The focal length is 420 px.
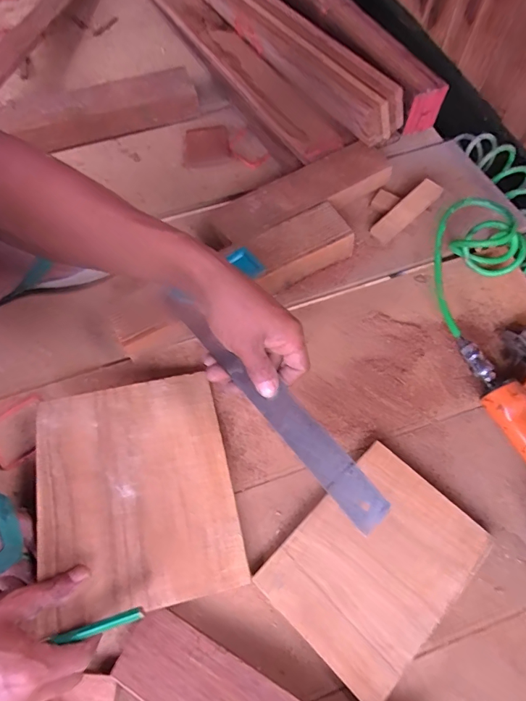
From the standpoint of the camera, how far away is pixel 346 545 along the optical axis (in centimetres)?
41.2

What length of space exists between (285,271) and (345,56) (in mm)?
316

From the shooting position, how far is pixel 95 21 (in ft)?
2.57

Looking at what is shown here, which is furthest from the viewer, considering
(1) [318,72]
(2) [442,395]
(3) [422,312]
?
(1) [318,72]

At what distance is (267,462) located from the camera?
46.4 centimetres

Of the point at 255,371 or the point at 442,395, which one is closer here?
the point at 255,371

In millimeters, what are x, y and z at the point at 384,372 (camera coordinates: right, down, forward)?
(144, 26, 502)

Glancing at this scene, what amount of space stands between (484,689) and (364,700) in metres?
0.11

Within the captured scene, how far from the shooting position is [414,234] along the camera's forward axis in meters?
0.58

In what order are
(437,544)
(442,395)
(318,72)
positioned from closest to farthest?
(437,544) → (442,395) → (318,72)

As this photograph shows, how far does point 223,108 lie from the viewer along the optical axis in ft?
2.26

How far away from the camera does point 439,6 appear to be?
0.69m

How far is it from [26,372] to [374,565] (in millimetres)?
448

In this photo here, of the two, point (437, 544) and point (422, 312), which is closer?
point (437, 544)

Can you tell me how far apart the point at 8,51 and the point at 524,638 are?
1.12 m

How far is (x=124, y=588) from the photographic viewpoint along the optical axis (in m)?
0.39

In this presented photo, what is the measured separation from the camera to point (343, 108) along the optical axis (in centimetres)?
58.1

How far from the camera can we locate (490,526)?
0.42 m

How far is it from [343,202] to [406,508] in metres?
0.41

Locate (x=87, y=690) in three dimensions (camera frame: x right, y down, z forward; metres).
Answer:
(-0.154, 0.299, 0.370)

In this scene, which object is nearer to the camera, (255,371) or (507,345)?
(255,371)

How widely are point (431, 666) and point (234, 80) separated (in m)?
0.80

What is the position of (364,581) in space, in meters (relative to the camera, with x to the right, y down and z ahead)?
(0.096, 0.218, 0.399)
